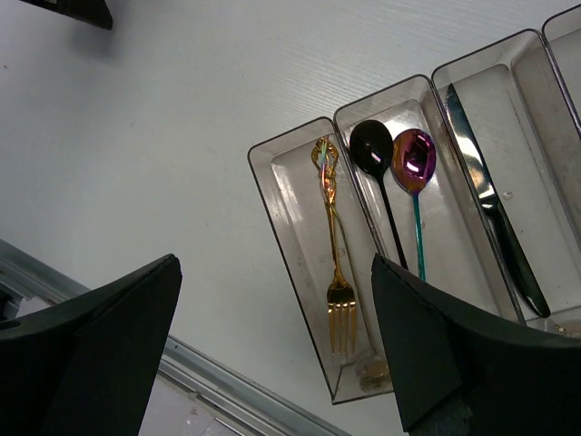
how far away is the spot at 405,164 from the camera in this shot 31.4 cm.
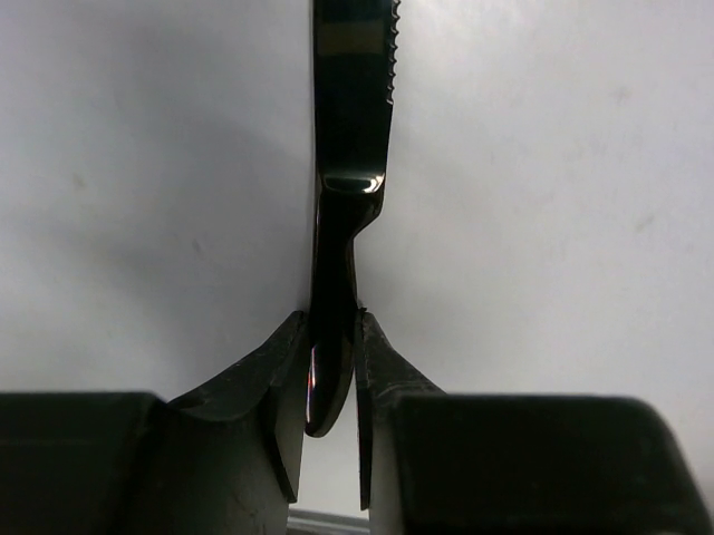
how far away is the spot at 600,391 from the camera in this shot 20.1 cm.
